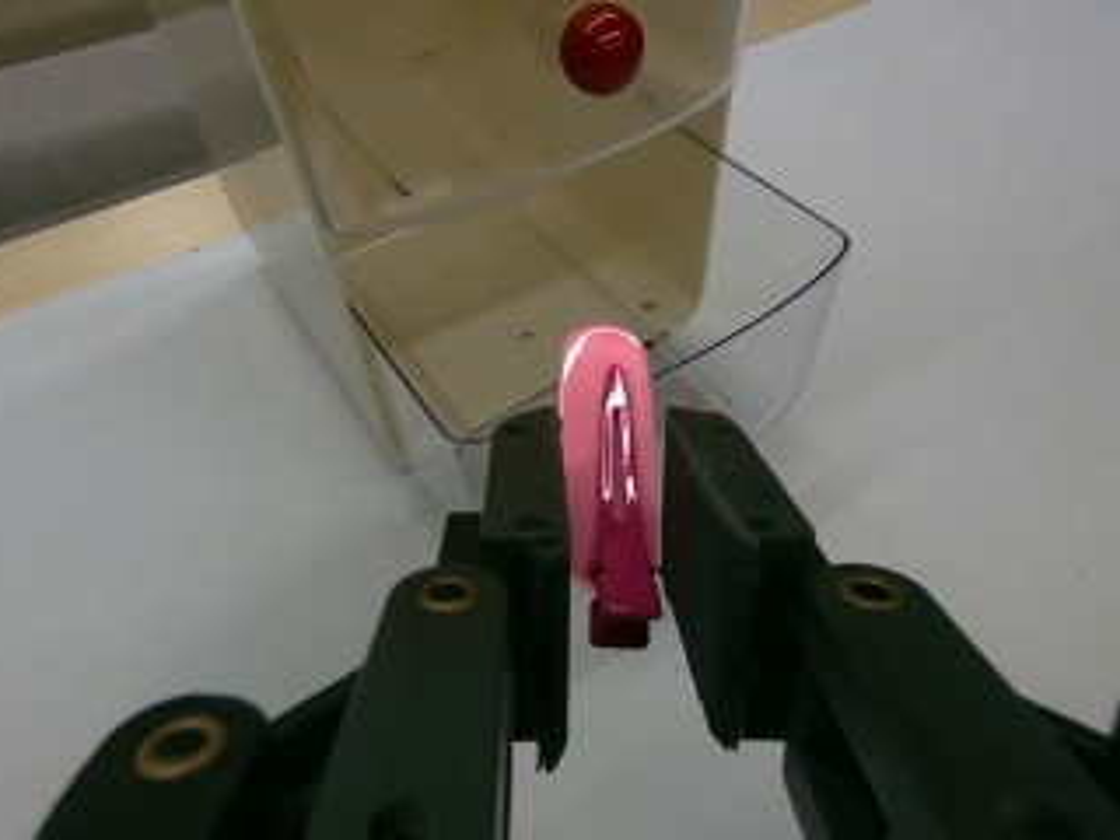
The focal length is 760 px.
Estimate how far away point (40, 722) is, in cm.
21.1
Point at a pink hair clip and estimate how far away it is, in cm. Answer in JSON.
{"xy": [614, 463], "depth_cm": 10.6}
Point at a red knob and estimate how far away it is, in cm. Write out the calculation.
Pixel: (603, 47)
Endpoints: (561, 49), (642, 49)
Size in pixels = 642 - 561 = 81 px
Physical size ~ 1.6 cm
Depth = focal length * physical size / size in pixels = 760 * 1.6 / 81 = 15.0 cm
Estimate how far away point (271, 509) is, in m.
0.26
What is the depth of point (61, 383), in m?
0.30
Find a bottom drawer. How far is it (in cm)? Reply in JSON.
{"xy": [754, 264], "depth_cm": 24.1}
